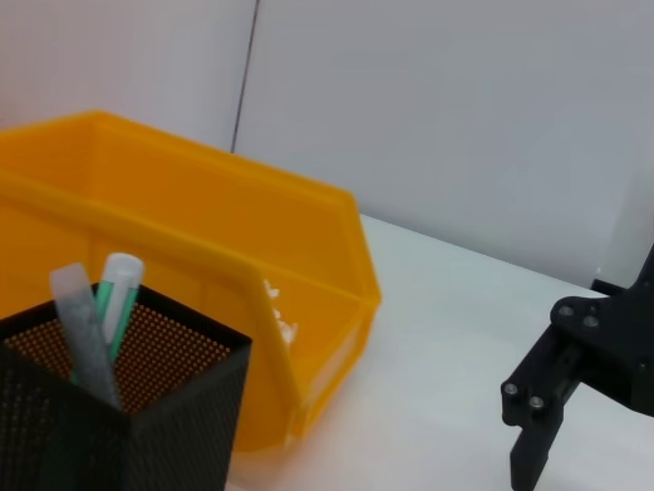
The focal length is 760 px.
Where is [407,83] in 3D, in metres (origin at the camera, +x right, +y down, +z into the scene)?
(0.078, -0.158, 0.753)

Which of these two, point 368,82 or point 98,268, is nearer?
point 98,268

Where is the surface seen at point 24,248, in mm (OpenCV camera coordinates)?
(-151, 1, 383)

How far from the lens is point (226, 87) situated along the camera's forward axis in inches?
30.36

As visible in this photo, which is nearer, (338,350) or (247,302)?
(247,302)

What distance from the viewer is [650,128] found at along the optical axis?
0.701 meters

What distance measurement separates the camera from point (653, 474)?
473 millimetres

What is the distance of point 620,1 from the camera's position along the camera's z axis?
26.65 inches

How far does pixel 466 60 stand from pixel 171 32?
27.5cm

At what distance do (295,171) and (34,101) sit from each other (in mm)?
346

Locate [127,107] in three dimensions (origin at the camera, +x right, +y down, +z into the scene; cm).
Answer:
(-15.9, -11.0, 61.5)

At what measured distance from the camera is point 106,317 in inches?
12.07

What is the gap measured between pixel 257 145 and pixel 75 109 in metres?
0.289

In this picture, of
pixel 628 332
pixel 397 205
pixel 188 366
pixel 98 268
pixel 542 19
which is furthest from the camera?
pixel 397 205

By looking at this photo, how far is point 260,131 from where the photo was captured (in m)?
0.817

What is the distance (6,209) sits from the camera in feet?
1.239

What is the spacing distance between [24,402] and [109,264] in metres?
0.070

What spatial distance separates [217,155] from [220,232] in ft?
0.161

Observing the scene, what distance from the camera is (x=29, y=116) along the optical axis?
0.510m

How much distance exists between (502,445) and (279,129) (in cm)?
45.0

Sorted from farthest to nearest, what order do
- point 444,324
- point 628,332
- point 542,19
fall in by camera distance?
point 542,19, point 444,324, point 628,332

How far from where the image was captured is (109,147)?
0.492 m
